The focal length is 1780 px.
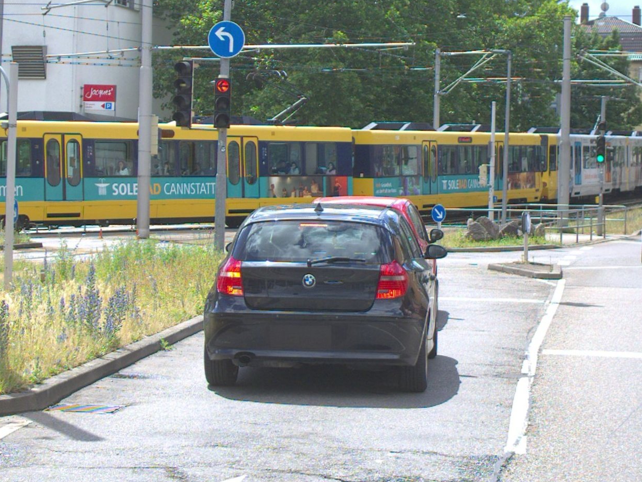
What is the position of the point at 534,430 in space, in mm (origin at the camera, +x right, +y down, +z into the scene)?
(1400, 1235, 11736)

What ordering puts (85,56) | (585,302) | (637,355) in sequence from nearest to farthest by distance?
(637,355)
(585,302)
(85,56)

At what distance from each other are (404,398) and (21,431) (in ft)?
11.3

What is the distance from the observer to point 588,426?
1195 centimetres

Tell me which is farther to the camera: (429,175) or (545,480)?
(429,175)

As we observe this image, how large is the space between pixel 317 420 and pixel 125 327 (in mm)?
3376

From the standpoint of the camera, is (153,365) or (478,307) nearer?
(153,365)

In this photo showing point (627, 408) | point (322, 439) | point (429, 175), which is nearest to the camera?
point (322, 439)

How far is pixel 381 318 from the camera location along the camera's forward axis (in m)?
12.9

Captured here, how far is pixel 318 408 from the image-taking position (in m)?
12.8

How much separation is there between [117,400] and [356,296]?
6.27 ft

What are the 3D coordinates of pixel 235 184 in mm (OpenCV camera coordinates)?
(-2786, -1843, 58284)

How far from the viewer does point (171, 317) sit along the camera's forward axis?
59.2ft

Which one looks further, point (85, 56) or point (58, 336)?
point (85, 56)

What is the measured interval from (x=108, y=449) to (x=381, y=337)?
299 centimetres

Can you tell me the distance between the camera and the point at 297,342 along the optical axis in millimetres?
13111

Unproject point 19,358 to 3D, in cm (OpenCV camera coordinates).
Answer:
(-210, 82, 1237)

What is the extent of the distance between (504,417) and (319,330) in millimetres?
1503

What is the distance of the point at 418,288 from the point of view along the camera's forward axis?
13.0 m

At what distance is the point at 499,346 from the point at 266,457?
798 cm

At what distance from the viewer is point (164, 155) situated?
4966 centimetres

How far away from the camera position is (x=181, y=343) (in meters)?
16.9

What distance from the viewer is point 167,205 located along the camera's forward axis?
56344 millimetres
